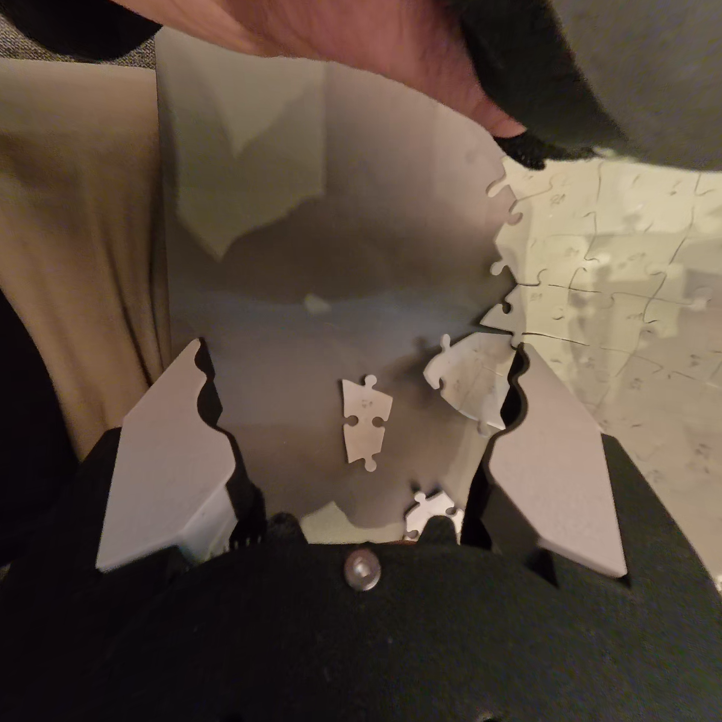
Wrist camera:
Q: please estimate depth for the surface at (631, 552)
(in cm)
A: 5.6 centimetres
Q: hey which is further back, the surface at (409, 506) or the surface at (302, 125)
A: the surface at (409, 506)
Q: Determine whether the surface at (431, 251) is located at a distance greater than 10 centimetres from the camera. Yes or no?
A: yes
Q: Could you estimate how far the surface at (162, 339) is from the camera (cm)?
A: 16.2 centimetres
